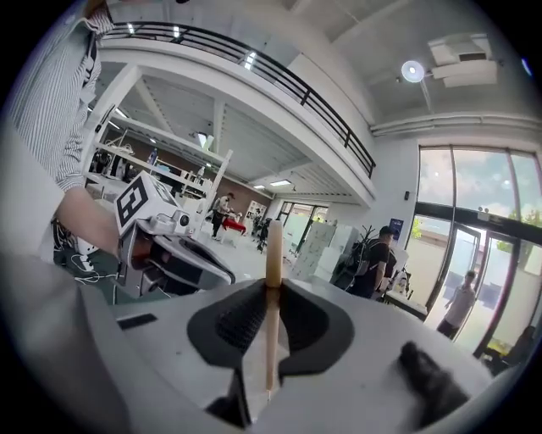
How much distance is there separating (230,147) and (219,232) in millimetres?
2893

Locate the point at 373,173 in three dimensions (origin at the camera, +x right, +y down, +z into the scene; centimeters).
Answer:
(287.6, -127.8, 305.8)

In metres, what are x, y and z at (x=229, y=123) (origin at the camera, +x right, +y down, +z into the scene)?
(-0.947, -2.016, 2.308)

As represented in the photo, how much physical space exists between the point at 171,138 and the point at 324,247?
12.059 ft

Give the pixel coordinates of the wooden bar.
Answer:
(273,246)

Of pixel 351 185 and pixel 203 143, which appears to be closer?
pixel 351 185

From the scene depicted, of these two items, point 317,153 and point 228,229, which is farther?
point 228,229

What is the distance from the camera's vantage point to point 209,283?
12.6 cm

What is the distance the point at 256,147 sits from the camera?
3.018 m

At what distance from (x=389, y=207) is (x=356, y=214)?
873 mm

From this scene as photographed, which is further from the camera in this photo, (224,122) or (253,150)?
(253,150)

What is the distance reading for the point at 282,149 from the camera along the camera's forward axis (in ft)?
8.927

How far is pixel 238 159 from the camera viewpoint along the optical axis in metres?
4.241

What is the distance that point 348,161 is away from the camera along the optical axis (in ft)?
6.980

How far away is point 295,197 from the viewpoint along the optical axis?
17.220ft

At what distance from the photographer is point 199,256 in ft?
0.457

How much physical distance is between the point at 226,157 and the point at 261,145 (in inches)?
68.21

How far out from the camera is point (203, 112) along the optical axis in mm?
2087
